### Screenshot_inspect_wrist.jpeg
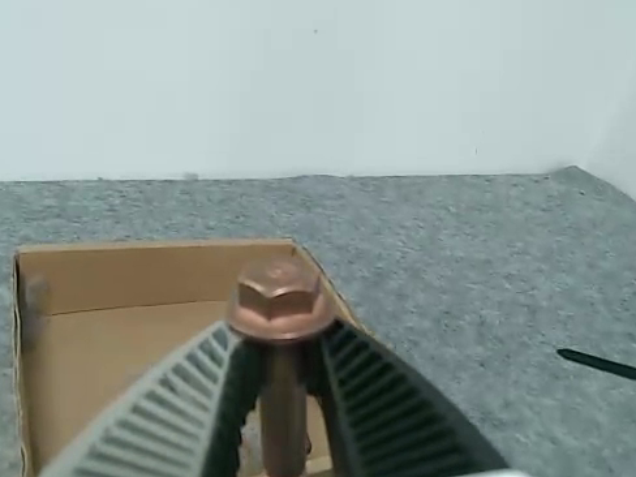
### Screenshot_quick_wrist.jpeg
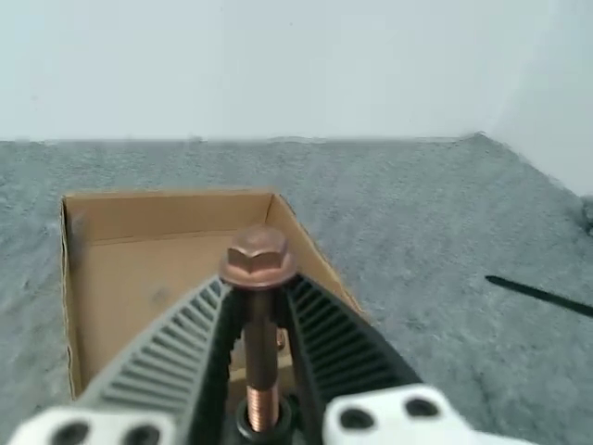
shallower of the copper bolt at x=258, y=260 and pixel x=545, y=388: the copper bolt at x=258, y=260
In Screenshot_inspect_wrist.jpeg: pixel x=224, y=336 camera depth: 11.6 centimetres
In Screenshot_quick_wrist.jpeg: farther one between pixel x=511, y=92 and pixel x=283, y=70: pixel x=511, y=92
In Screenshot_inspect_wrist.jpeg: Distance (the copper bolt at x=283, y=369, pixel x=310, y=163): 53.1 centimetres
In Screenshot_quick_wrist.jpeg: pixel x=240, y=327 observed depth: 11.7 centimetres
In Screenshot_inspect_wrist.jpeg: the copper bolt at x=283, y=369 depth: 11.8 centimetres
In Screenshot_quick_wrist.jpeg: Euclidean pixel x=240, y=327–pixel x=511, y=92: 73.6 centimetres
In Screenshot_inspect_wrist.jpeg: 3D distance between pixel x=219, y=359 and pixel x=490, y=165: 68.2 centimetres
